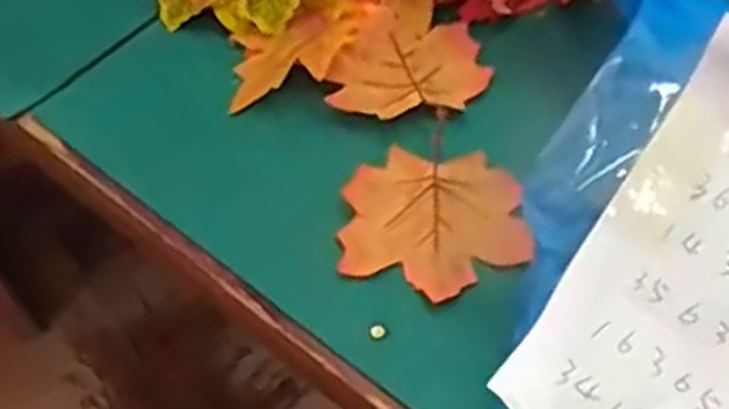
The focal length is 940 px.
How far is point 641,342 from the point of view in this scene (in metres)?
0.353

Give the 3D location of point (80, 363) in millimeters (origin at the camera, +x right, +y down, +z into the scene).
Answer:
(-383, 214, 1279)

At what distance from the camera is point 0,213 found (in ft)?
3.810

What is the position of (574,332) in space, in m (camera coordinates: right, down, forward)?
(0.080, 0.049, 0.359)

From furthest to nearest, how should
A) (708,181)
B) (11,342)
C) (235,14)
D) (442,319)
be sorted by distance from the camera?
(11,342)
(235,14)
(442,319)
(708,181)

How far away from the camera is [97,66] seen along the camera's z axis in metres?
0.550

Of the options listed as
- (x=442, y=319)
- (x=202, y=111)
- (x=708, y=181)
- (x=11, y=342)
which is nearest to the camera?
(x=708, y=181)

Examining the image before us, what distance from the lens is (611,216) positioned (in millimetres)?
361

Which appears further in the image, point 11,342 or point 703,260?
point 11,342

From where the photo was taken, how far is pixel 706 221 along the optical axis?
0.347 m

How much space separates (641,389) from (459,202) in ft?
0.484

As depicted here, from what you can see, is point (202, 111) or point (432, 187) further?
point (202, 111)

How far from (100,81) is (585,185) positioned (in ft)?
1.028

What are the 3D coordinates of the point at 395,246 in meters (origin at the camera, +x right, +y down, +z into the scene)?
(0.015, 0.020, 0.454)

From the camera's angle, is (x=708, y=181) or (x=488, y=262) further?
(x=488, y=262)

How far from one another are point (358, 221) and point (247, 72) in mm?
125

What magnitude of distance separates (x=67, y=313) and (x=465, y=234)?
0.979 metres

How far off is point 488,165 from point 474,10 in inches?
4.25

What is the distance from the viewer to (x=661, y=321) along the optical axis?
0.352 meters

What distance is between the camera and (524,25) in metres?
0.534

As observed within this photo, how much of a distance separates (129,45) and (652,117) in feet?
1.059

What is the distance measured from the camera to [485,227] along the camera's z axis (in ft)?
1.493

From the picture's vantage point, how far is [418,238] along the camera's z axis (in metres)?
0.458
